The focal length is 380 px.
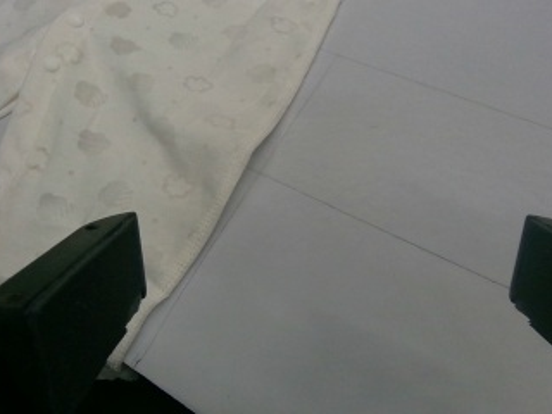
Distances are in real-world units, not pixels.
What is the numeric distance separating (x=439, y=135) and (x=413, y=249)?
6.6 centimetres

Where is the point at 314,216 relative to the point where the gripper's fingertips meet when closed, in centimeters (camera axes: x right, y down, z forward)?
(0.6, -0.2, 7.2)

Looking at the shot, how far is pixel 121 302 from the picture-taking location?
8.3cm

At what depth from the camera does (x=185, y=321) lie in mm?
170

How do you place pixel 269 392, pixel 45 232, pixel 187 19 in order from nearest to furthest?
1. pixel 269 392
2. pixel 45 232
3. pixel 187 19

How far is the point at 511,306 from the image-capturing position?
6.15 inches

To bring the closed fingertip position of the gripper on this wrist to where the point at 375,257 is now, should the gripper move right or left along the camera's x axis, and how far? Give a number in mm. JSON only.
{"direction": "right", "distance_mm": 33}

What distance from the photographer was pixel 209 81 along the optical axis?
8.78 inches

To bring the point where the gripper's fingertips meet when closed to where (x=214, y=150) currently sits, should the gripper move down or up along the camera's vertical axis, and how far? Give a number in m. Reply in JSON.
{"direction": "up", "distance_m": 0.035}

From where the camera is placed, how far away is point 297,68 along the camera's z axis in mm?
221

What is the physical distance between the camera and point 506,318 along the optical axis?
0.15 m

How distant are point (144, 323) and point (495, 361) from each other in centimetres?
15.1

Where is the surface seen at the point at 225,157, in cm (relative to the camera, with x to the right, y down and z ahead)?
(-2.5, -2.5, 18.9)

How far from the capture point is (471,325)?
6.13 inches

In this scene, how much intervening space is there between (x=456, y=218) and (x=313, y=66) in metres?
0.12

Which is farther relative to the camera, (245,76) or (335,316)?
(245,76)

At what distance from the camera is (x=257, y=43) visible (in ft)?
0.76

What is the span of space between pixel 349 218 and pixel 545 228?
0.344 ft

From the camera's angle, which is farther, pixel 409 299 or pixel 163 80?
pixel 163 80

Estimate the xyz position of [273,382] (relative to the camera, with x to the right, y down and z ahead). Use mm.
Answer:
(-1, 73, 156)

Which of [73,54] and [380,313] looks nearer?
[380,313]

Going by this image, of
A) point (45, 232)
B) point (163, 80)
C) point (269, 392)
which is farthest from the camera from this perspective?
point (163, 80)

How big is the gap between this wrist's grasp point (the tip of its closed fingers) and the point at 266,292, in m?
0.07

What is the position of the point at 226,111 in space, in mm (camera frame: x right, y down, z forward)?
(-27, -53, 209)

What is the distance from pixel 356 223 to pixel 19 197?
17.3cm

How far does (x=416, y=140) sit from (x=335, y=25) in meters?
0.10

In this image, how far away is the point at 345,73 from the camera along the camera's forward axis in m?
0.22
